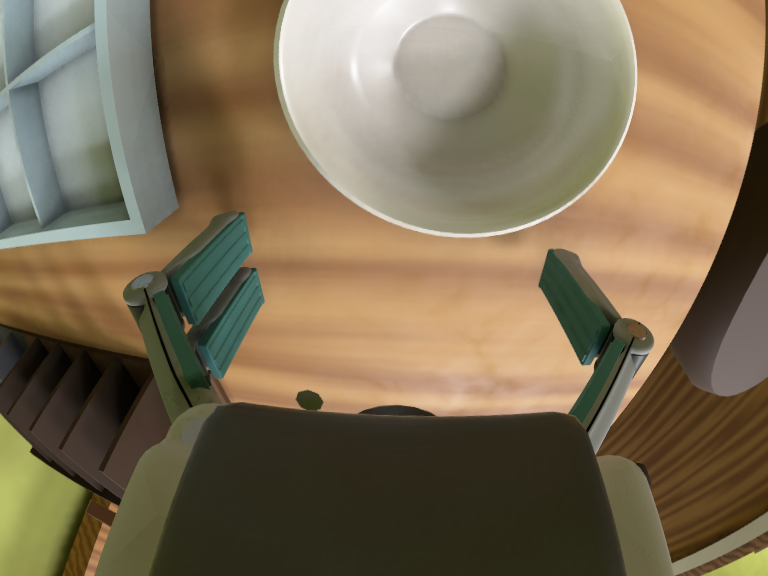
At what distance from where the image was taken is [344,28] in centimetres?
8.4

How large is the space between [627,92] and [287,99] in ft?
0.31

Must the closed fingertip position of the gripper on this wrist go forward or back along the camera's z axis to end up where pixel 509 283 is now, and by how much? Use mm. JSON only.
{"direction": "forward", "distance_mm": 26}

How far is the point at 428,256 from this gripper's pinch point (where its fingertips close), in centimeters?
2.5

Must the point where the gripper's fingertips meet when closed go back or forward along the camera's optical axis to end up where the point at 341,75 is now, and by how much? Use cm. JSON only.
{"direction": "back", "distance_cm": 3.9}

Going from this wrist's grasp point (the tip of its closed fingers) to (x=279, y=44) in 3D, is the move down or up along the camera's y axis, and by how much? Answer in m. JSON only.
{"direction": "up", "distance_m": 0.050}

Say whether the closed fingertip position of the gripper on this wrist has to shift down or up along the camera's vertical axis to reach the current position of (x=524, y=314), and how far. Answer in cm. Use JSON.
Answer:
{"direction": "down", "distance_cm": 2.5}

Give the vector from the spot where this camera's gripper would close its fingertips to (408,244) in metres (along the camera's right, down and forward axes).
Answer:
(0.005, -0.009, 0.017)

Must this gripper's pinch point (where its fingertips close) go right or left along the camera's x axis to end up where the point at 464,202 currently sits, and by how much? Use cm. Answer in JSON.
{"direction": "right", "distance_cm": 1.9}

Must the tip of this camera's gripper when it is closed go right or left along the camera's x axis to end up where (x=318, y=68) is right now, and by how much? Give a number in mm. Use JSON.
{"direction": "left", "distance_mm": 25}

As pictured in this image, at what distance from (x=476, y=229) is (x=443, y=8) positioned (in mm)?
79

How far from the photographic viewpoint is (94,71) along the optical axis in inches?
3.66

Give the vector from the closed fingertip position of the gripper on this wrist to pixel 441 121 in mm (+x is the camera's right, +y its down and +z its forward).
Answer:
(15, -50, -22)

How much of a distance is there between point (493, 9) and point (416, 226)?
8.2cm

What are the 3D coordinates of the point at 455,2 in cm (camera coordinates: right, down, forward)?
(2.4, -9.6, 8.2)

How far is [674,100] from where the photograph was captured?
95 mm

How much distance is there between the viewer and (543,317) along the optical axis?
0.17 meters

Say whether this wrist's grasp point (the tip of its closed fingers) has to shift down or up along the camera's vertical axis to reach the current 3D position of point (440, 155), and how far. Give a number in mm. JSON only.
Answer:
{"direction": "up", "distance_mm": 36}

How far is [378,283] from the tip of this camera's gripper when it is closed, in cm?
3.3

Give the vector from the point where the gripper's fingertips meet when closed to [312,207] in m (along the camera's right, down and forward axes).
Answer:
(-0.037, -0.024, 0.009)
